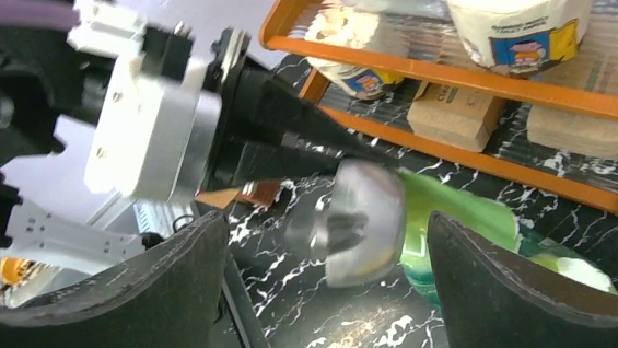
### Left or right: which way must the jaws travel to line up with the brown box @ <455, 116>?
right

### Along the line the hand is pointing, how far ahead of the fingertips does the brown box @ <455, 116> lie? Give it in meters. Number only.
0.308

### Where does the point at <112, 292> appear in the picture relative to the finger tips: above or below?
below

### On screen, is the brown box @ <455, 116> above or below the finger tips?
above

